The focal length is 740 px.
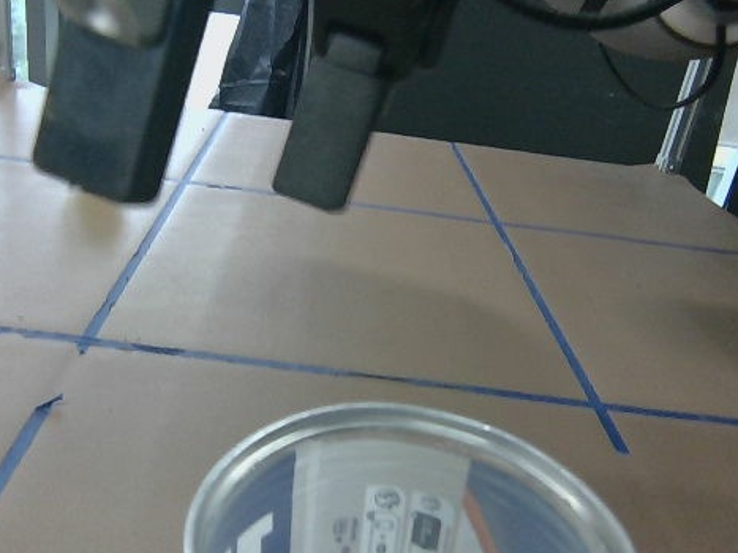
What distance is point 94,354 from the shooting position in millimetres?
531

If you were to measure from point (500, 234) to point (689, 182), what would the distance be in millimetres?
571

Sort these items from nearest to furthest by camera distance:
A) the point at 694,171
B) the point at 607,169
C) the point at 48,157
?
the point at 48,157, the point at 607,169, the point at 694,171

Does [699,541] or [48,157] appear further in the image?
[699,541]

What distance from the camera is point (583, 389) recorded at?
0.607 metres

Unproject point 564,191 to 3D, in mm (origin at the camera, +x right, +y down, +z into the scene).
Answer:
(296, -128, 1139)

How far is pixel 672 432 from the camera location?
571 millimetres

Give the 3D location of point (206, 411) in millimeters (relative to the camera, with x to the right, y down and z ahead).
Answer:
(-111, 92, 493)

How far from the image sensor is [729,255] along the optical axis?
0.982 metres

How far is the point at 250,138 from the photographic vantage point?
1146mm

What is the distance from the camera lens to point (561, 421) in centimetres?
55.9

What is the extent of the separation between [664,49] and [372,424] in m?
0.270

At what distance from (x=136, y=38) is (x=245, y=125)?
1061 mm

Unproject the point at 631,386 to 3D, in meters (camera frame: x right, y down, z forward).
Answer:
(0.217, 0.091, 0.625)

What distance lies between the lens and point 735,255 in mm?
987

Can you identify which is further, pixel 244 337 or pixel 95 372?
pixel 244 337

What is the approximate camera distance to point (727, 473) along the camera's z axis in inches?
21.01

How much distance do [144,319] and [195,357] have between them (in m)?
0.069

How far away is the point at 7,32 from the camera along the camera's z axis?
1.170 m

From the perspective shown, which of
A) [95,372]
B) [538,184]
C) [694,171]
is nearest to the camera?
[95,372]

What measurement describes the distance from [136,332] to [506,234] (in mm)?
509

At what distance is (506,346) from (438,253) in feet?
0.655

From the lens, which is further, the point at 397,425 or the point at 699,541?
the point at 699,541
